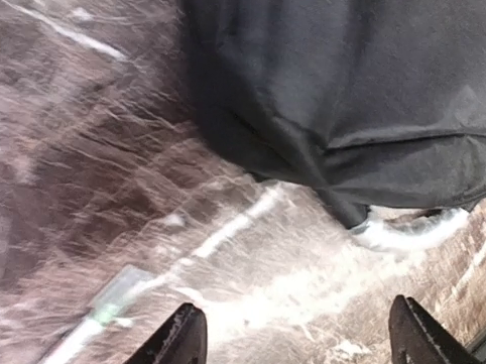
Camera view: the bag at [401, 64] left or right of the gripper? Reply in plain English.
To bring the tool in line with the bag at [401, 64], nudge it right.
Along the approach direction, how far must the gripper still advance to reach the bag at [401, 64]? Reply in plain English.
Along the tool axis, the bag at [401, 64] sits beyond the tool tip by 9.3 cm.
